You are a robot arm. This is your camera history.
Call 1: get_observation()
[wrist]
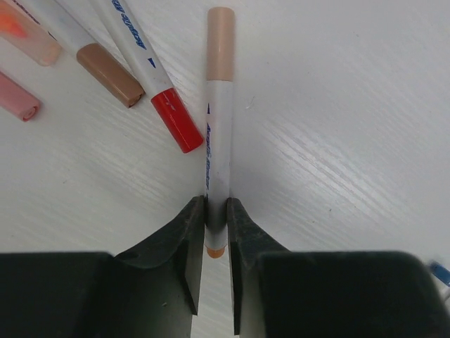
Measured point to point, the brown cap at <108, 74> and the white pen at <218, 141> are 5.8 cm apart.
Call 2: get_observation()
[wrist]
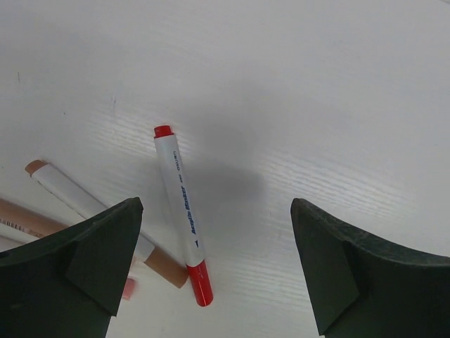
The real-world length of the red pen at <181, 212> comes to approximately 12.5 cm.
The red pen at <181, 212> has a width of 1.3 cm.
